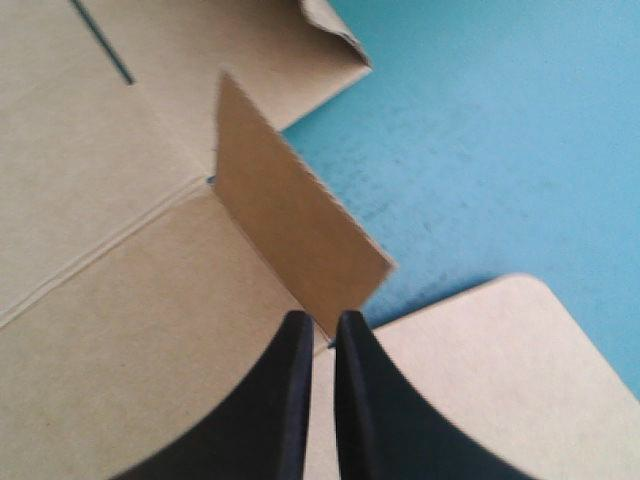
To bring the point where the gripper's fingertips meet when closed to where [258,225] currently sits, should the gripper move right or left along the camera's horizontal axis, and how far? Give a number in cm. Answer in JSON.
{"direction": "left", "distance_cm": 2.8}

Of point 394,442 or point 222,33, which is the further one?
point 222,33

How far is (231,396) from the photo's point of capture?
82 mm

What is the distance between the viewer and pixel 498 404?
0.239 meters

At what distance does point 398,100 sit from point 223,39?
0.095 metres

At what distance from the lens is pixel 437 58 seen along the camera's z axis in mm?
264

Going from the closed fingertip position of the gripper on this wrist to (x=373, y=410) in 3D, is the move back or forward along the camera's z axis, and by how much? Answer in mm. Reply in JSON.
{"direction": "back", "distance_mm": 45}

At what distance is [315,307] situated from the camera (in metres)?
0.223

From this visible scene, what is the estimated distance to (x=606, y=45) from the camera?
10.90 inches

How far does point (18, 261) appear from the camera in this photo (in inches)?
8.73

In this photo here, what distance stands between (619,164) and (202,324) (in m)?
0.231

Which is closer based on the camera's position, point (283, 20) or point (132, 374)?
point (132, 374)

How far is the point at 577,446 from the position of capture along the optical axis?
24.0 centimetres

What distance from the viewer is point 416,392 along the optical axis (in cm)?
8.4

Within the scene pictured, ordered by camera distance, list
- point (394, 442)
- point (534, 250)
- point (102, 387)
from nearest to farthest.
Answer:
1. point (394, 442)
2. point (102, 387)
3. point (534, 250)

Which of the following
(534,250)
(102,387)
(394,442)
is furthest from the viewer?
(534,250)

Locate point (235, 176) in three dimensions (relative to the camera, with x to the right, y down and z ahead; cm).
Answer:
(-3.4, -1.6, 20.2)

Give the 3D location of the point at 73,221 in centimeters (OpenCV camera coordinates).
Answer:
(-11.2, 0.2, 22.8)

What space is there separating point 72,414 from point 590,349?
0.245 metres

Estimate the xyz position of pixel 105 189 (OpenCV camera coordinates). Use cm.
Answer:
(-9.9, -1.3, 23.2)

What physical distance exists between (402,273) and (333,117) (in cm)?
8.6

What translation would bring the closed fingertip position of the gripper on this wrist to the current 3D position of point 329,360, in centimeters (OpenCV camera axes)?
(0.4, 3.5, 10.9)

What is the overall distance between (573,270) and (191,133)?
8.04 inches

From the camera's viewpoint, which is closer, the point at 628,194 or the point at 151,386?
the point at 151,386

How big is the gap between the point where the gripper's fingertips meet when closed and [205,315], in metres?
0.119

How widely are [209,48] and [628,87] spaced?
0.745ft

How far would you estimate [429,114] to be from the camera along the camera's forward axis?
25.9cm
